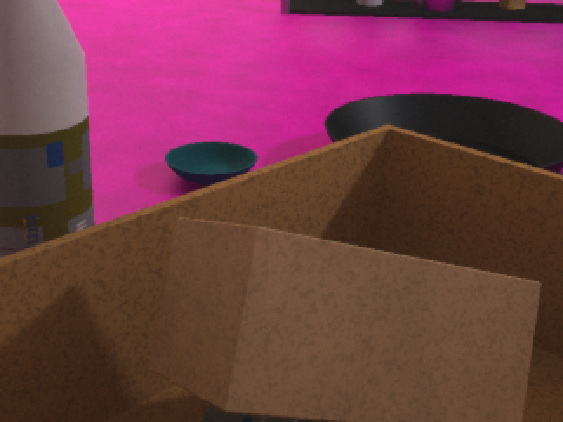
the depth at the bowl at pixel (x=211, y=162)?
875 mm
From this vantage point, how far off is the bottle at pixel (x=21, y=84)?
490 mm
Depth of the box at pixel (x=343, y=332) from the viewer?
403 mm
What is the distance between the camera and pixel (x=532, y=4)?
1676 mm
